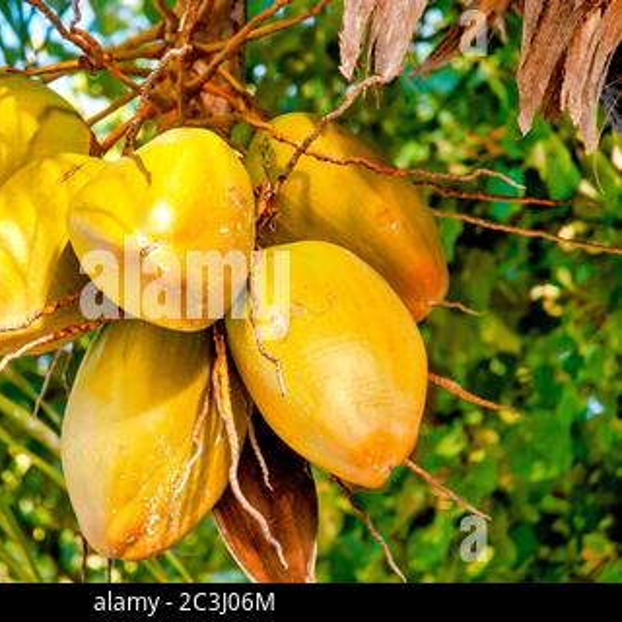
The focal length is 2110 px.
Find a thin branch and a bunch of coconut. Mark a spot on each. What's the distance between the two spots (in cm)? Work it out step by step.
Thin branch: at (389, 170), depth: about 202.7 cm
Bunch of coconut: at (168, 288), depth: about 186.0 cm
Difference in the image plane: about 24.1 cm
Depth difference = 202.7 - 186.0 = 16.7 cm
Straight-line distance = sqrt(difference in the image plane^2 + depth difference^2) = sqrt(24.1^2 + 16.7^2) = 29.3 cm
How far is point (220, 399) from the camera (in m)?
1.918
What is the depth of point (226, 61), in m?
2.162
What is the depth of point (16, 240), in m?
1.941
